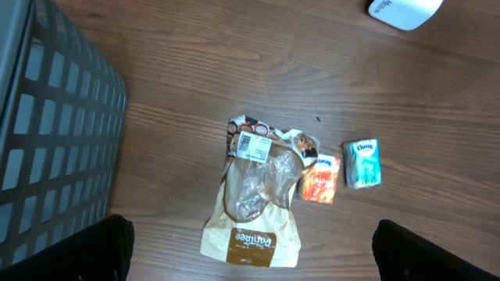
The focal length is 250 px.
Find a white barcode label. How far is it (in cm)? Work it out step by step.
Pixel: (254, 144)
Opposite edges: (238, 143), (268, 151)
Span in the image = √((268 − 238)² + (151 − 143)²) = 31 px
Actual span ≈ 4.7 cm
Distance = focal length × actual span / span in the image = 250 × 4.7 / 31 = 37.9 cm
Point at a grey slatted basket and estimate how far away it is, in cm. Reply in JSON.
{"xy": [63, 94], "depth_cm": 20.6}
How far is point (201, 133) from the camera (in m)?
0.400
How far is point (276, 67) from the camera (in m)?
0.412
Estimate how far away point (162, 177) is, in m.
0.394
